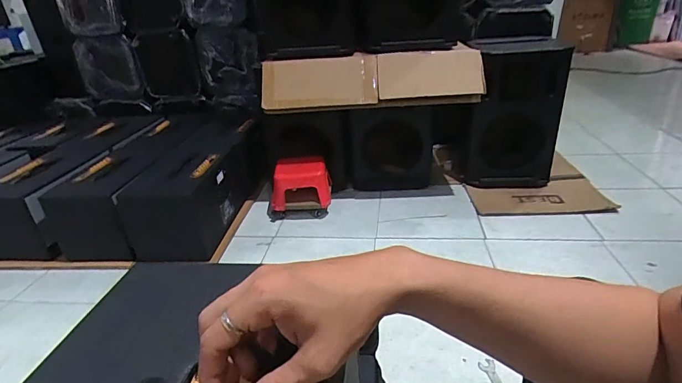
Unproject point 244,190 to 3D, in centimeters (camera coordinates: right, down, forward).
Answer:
(-45.9, -0.4, 190.1)

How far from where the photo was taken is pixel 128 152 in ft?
5.397

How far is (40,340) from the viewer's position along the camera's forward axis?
3.897 feet

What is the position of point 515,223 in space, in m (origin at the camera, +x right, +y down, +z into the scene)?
(0.711, 0.130, 1.635)

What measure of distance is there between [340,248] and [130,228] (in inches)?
30.25

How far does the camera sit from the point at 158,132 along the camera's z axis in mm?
1919

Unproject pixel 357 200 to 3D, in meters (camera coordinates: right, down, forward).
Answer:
(0.077, 0.043, 1.891)

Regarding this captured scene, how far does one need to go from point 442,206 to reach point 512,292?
1507 millimetres

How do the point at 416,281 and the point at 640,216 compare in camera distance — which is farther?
the point at 640,216

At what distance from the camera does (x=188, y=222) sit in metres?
1.435

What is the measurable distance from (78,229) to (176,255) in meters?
0.355

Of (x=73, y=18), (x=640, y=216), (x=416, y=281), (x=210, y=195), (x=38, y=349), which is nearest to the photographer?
(x=416, y=281)

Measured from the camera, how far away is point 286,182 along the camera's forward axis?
1.658 m

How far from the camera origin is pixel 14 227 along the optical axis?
1.501 meters

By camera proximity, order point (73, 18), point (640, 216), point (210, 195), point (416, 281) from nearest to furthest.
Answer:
point (416, 281), point (210, 195), point (640, 216), point (73, 18)

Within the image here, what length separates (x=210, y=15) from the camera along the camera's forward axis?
2079mm

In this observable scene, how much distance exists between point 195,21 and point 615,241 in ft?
7.212

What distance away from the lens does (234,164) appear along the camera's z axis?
6.130 feet

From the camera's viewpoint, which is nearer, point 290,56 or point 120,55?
point 290,56

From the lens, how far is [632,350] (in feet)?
1.005

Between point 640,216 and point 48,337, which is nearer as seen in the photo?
point 48,337

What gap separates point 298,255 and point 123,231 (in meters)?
0.648

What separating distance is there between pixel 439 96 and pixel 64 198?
1421mm
